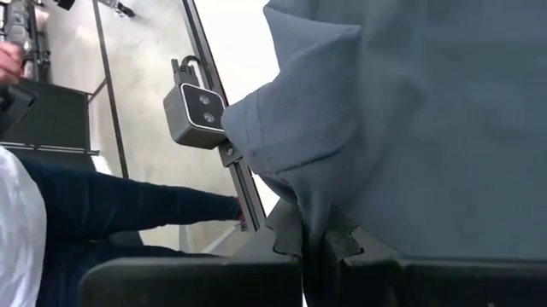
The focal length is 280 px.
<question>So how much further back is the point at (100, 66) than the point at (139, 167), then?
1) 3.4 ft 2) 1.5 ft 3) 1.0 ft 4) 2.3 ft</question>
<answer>2</answer>
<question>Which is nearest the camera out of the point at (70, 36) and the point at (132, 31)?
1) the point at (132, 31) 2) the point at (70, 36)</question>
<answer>1</answer>
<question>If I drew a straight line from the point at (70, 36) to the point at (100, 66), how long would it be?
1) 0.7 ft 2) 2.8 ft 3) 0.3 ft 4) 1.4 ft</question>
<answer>2</answer>
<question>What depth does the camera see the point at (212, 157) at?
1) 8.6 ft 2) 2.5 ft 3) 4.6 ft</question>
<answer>3</answer>
